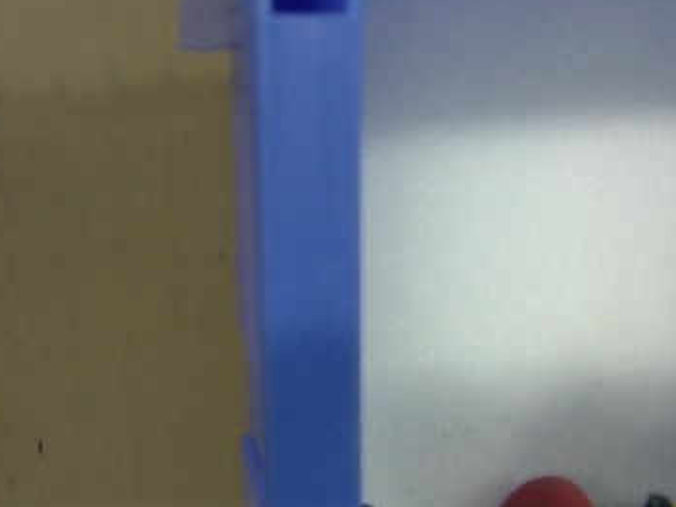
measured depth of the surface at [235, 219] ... 0.324 m.
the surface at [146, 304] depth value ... 0.326 m.
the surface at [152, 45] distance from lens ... 0.306 m.
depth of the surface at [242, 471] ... 0.348 m.
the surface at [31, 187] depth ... 0.309 m.
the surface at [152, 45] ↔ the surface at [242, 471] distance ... 0.166 m.
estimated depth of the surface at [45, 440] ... 0.332 m.
